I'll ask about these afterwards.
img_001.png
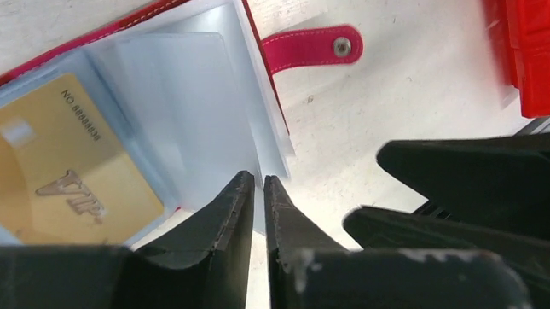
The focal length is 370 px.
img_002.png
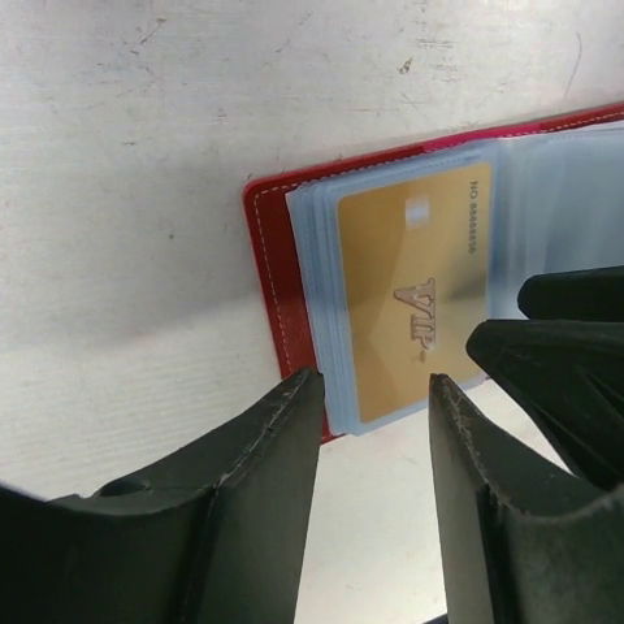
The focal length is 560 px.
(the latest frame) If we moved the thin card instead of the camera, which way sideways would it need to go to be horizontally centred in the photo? left
